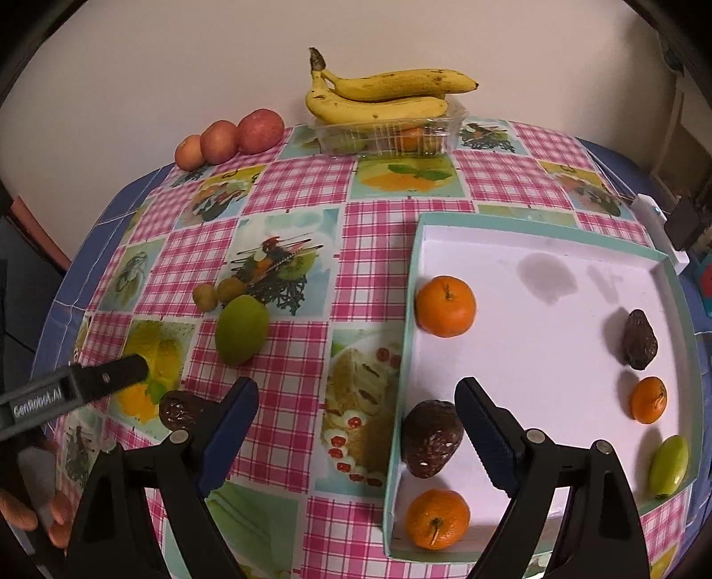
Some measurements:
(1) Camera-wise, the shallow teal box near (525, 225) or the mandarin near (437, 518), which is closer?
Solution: The mandarin
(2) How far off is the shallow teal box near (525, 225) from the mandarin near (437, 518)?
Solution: Roughly 21.4 cm
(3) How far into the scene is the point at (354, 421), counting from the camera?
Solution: Roughly 16.4 cm
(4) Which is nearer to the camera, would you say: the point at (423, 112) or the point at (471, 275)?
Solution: The point at (471, 275)
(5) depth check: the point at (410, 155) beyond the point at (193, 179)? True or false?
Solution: False
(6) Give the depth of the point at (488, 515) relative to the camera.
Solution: Roughly 11.6 cm
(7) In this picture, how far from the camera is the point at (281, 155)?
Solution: Roughly 35.2 cm
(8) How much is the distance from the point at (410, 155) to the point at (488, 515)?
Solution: Roughly 35.7 cm
